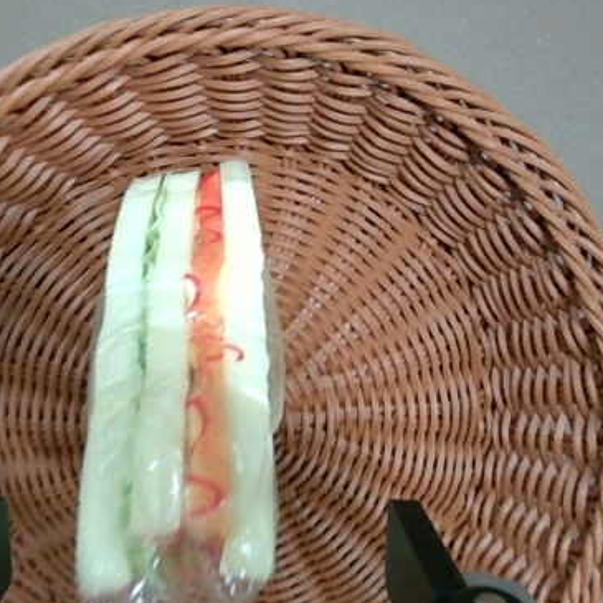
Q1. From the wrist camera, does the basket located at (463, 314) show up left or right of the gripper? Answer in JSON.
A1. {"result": "right"}

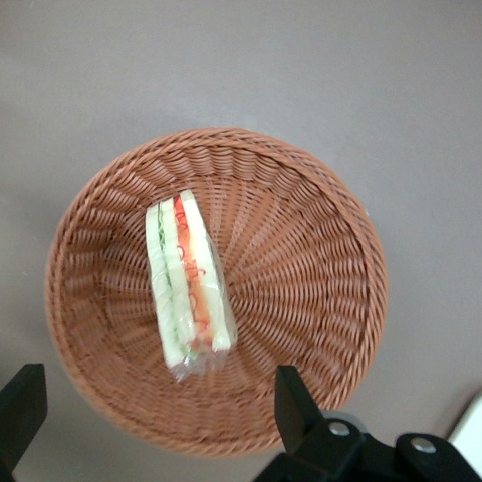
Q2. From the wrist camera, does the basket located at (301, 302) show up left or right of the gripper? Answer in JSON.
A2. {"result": "right"}

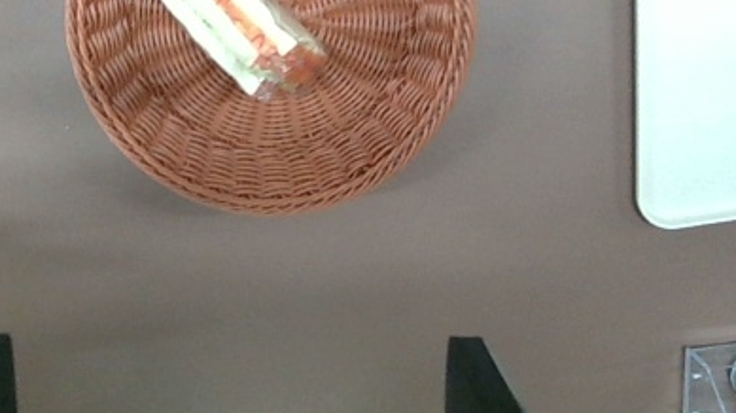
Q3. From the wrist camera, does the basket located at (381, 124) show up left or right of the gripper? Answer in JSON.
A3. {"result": "right"}

